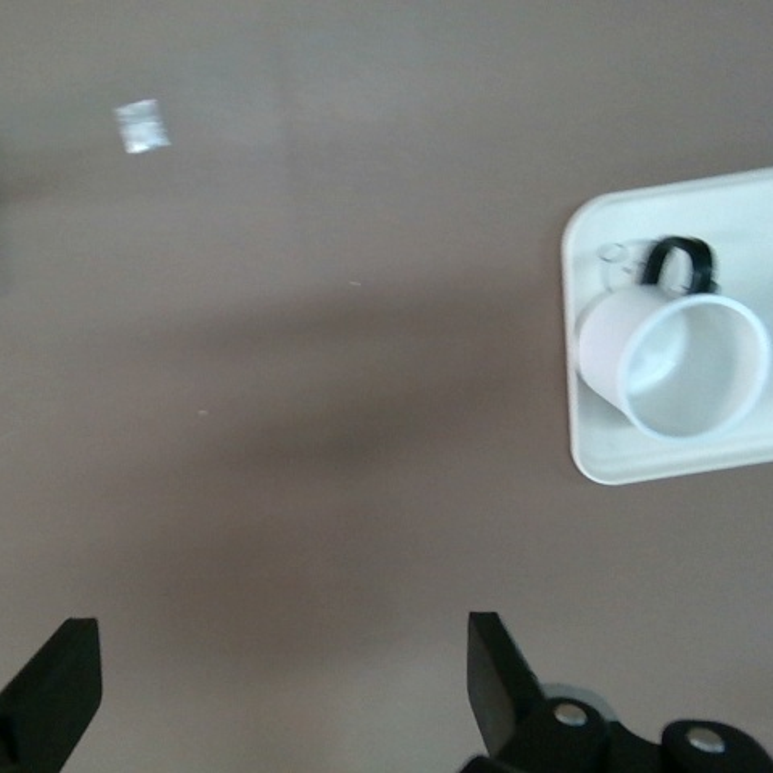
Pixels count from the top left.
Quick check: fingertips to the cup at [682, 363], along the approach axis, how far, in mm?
308 millimetres

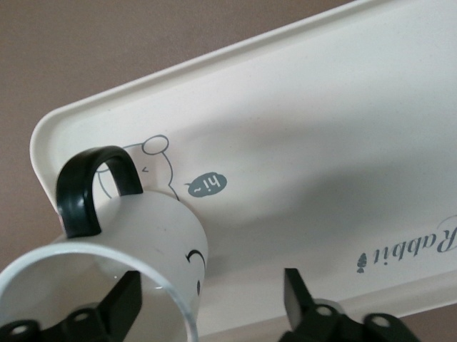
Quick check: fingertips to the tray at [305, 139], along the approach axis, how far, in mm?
28 millimetres

